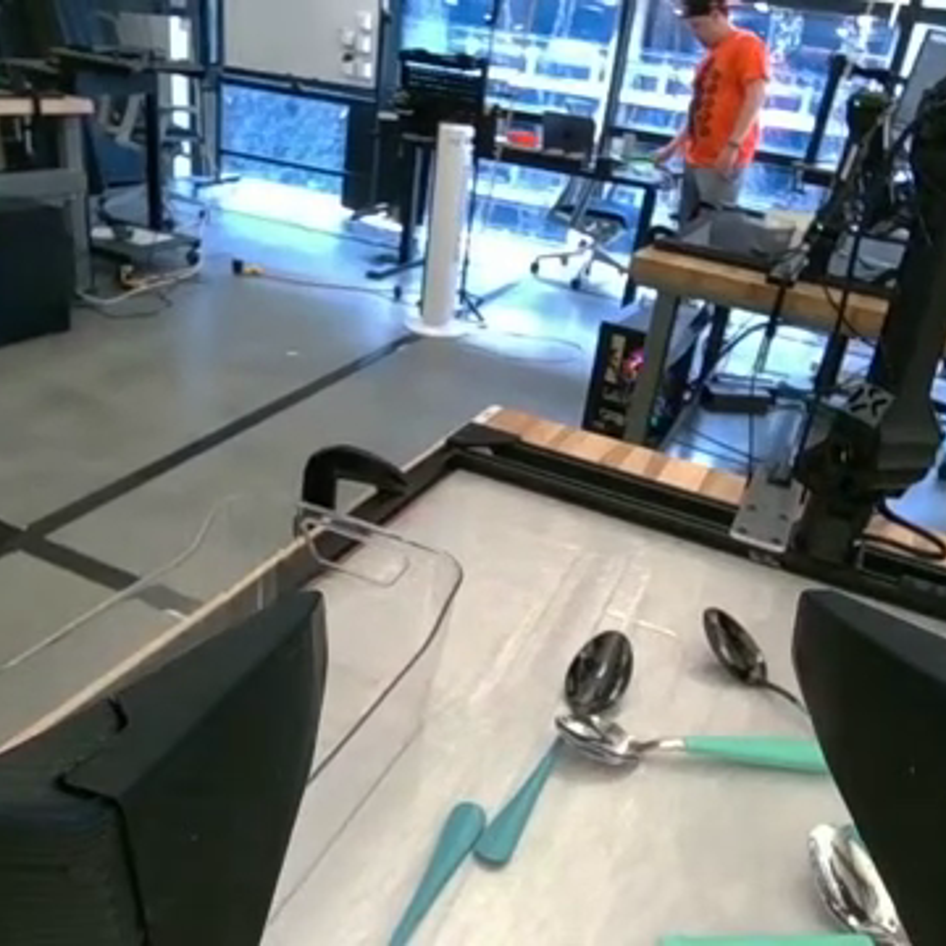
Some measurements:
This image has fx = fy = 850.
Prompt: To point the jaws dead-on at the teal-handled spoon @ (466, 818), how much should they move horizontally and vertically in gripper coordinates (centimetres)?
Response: Left by 2.1 centimetres, down by 28.3 centimetres.

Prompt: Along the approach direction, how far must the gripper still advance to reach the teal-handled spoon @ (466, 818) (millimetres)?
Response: About 284 millimetres.

